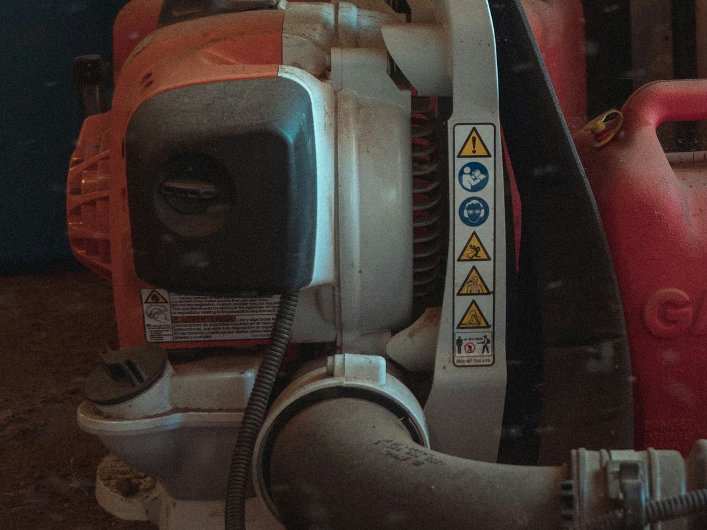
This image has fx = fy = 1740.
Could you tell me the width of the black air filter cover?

13 centimetres.

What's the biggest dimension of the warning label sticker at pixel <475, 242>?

18 centimetres.

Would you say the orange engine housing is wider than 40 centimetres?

No.

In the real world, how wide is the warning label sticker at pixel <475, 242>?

3 centimetres.

